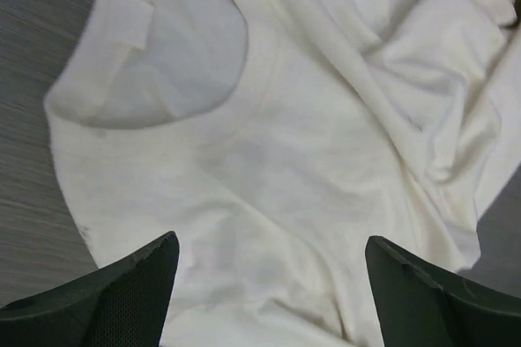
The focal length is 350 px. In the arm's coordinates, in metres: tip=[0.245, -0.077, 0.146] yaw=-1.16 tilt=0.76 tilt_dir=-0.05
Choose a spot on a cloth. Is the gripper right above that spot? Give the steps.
Cloth: at (383, 111)
Spot straight below the gripper: (209, 189)
Gap right in the image ≈ 0.161 m
Gap up in the image ≈ 0.061 m
Image right, in the arm's axes = (cos(yaw), sin(yaw)) = (cos(-1.16), sin(-1.16)) = (0.399, -0.917)
Image up, in the arm's axes = (-sin(yaw), cos(yaw)) = (0.917, 0.399)
Move = gap right × image right + gap up × image up = 0.161 × (0.399, -0.917) + 0.061 × (0.917, 0.399) = (0.120, -0.123) m
Goal = tip + move = (0.245, -0.077) + (0.120, -0.123) = (0.365, -0.200) m
Length of the move = √(0.120² + (-0.123)²) = 0.172 m
Lined up (within 0.02 m)? 0.172 ≥ 0.02, so no
